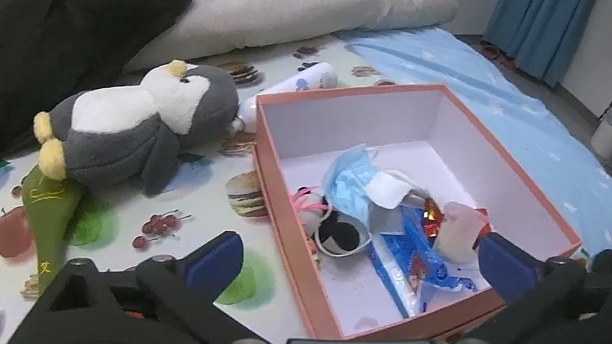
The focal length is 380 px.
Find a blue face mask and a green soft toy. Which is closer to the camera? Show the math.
Blue face mask: at (347, 178), depth ~ 49.1 cm
Green soft toy: at (49, 201), depth ~ 35.4 cm
Compare the depths: 35.4 < 49.1
Closer: green soft toy
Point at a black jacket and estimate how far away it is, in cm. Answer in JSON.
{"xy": [49, 23], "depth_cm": 44.8}
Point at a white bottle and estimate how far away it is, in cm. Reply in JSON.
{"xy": [321, 76], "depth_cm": 67.5}
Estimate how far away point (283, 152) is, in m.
0.561
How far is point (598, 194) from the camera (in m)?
0.666
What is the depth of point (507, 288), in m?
0.105
